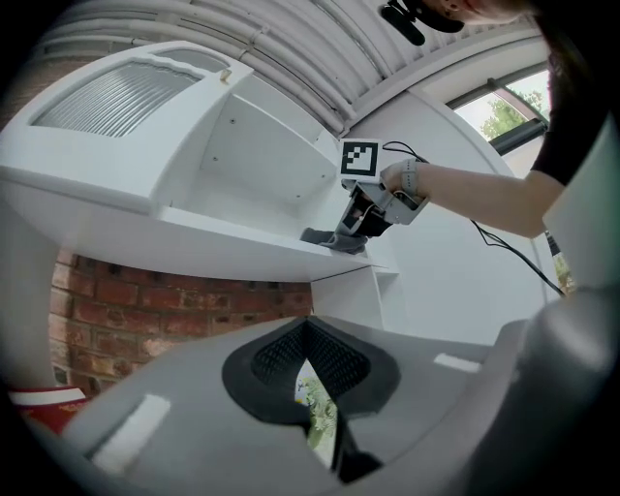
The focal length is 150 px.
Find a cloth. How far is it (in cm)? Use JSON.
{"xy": [352, 245], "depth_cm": 25.4}
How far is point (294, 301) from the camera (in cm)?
52.4
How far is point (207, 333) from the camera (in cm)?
29.8
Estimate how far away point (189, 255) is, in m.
0.167
